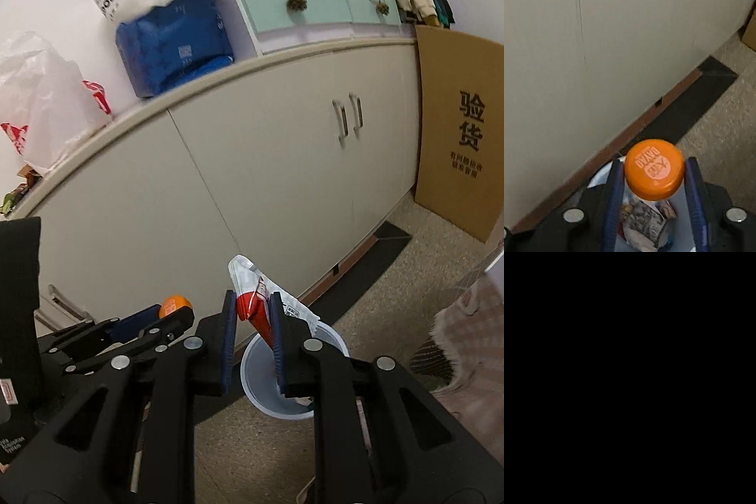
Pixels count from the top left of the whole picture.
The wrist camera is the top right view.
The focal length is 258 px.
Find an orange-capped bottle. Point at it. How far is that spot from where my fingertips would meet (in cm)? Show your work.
Where the fingertips would meet: pixel (651, 168), depth ≈ 13.1 cm
Orange-capped bottle: pixel (653, 174), depth ≈ 11.1 cm
Ahead = object depth − fingertip depth = 11.1 − 13.1 = -2.0 cm
Right of the fingertips ≈ 0.1 cm
Down from the fingertips ≈ -0.2 cm
Distance = √(ahead² + right² + down²) = √((-2.0)² + 0.1² + (-0.2)²) = 2.0 cm
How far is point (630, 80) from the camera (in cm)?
58.4
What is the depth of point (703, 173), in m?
0.78
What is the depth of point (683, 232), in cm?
52.6
